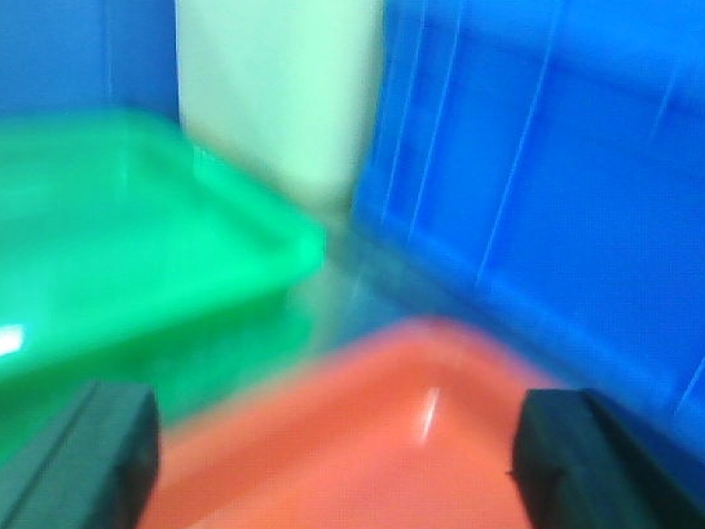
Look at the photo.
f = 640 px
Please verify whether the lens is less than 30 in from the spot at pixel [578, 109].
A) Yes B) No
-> A)
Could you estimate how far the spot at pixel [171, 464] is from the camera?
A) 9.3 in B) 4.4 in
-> A)
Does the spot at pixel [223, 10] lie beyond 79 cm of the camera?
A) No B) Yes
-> A)
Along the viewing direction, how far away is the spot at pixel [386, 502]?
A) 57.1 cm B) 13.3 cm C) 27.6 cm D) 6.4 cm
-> C)
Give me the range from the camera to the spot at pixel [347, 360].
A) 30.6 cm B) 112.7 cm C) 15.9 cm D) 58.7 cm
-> A)
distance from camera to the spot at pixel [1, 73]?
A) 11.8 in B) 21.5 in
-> B)
